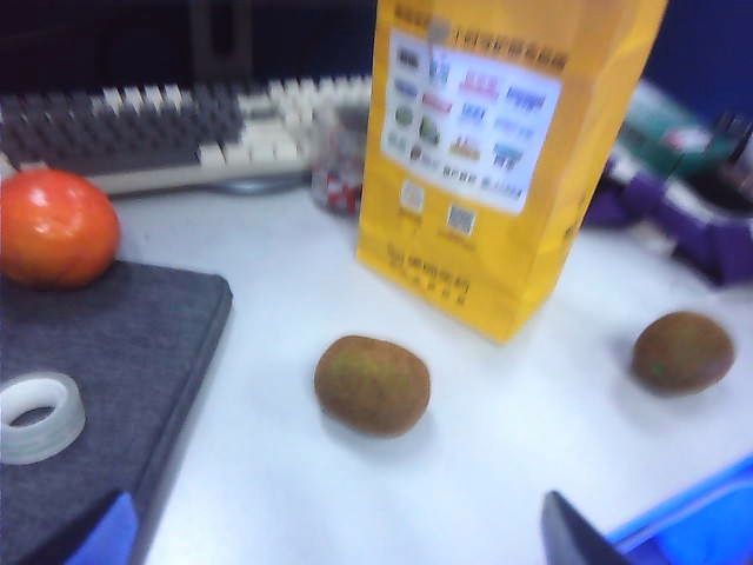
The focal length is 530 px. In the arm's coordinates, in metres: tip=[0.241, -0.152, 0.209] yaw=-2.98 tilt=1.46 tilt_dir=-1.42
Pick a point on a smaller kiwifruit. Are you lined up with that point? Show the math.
Smaller kiwifruit: at (373, 384)
Where the gripper would land if lowered vertically: below the image
Offset right in the image: about 0.011 m
Offset up in the image: about 0.156 m
Image right, in the arm's axes = (cos(yaw), sin(yaw)) = (cos(-2.98), sin(-2.98)) = (-0.987, -0.161)
Image up, in the arm's axes = (-sin(yaw), cos(yaw)) = (0.161, -0.987)
Move = offset right * image right + offset up * image up = 0.011 * (-0.987, -0.161) + 0.156 * (0.161, -0.987) = (0.014, -0.156) m
New position = tip + move = (0.241, -0.152) + (0.014, -0.156) = (0.255, -0.308) m
Distance to move = sqrt(0.014^2 + (-0.156)^2) = 0.157 m
Lined up (within 0.02 m)? 0.157 >= 0.02, so no
